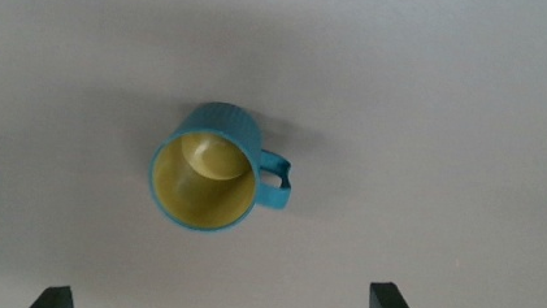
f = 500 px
The cup at (211, 168) is to the right of the end effector, true?
=> no
What distance along the pointing axis separates the jaws from the cup at (211, 168) in millimeters? No need to be exact. Digits only.
=> 295
